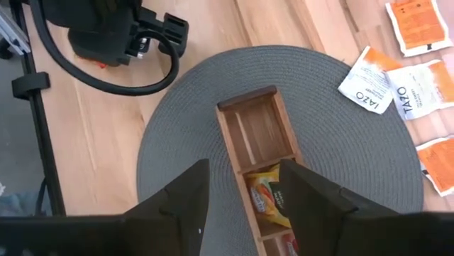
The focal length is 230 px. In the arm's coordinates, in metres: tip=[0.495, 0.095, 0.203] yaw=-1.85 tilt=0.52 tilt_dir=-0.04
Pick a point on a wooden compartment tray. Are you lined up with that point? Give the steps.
Wooden compartment tray: pixel (252, 117)
Where the gripper would land: (252, 165)
Offset right in the image ≈ 0.001 m
Offset up in the image ≈ 0.065 m
Image right, in the arm's axes = (cos(yaw), sin(yaw)) = (cos(-1.85), sin(-1.85)) = (-0.276, -0.961)
Image up, in the arm's axes = (-sin(yaw), cos(yaw)) = (0.961, -0.276)
Move = offset right * image right + offset up * image up = 0.001 * (-0.276, -0.961) + 0.065 * (0.961, -0.276) = (0.062, -0.019) m
Target = tip + move = (0.495, 0.095) + (0.062, -0.019) = (0.557, 0.076) m
Distance to move = sqrt(0.062^2 + (-0.019)^2) = 0.065 m
Lined up (within 0.02 m)? 0.065 >= 0.02, so no
